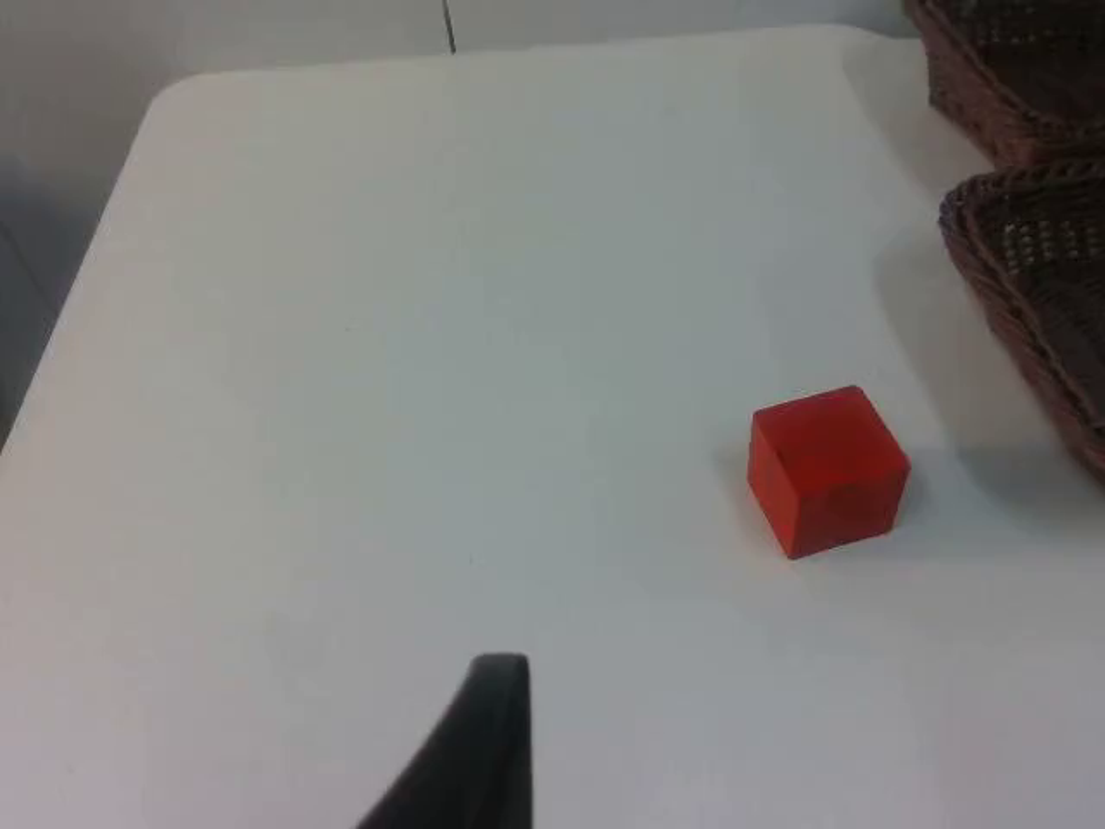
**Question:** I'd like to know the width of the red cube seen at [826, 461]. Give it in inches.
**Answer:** About 2.7 inches

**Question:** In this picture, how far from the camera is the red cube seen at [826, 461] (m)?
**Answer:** About 0.436 metres

